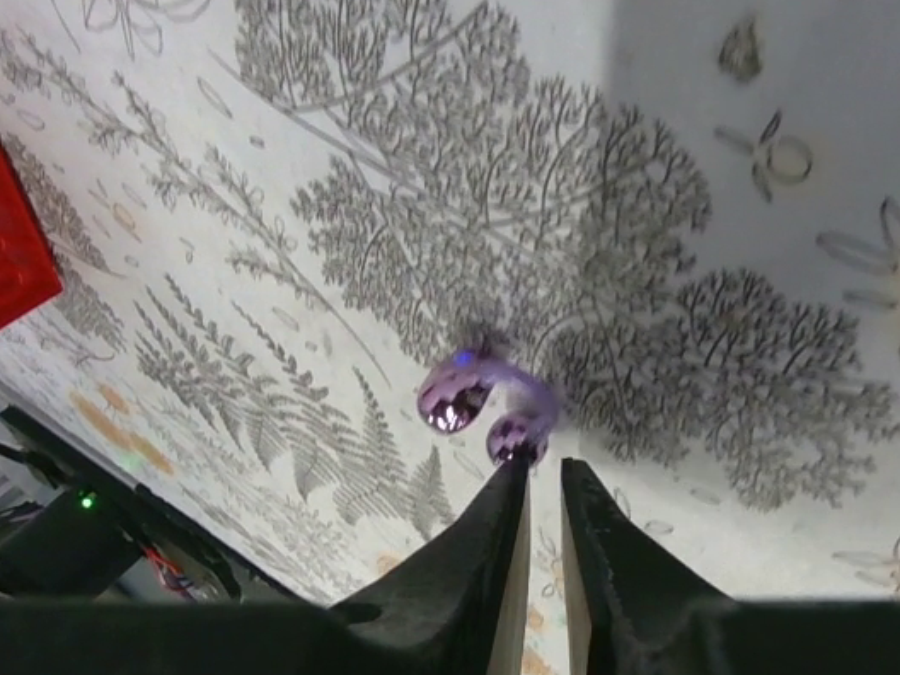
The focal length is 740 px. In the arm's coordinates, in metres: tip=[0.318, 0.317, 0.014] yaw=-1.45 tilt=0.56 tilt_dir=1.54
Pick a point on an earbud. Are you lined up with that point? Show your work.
Earbud: pixel (459, 382)
Going straight down, the gripper lands at: (565, 445)
Offset right in the picture ≈ -0.023 m
Offset up in the picture ≈ 0.012 m
Picture right, in the arm's axes = (cos(yaw), sin(yaw)) = (cos(-1.45), sin(-1.45)) = (0.121, -0.993)
Picture up, in the arm's axes = (-sin(yaw), cos(yaw)) = (0.993, 0.121)
Move = offset right × picture right + offset up × picture up = -0.023 × (0.121, -0.993) + 0.012 × (0.993, 0.121) = (0.009, 0.024) m
Target = tip + move = (0.318, 0.317) + (0.009, 0.024) = (0.327, 0.341) m
Length of the move = √(0.009² + 0.024²) = 0.026 m
Lined up (within 0.02 m)? 0.026 ≥ 0.02, so no
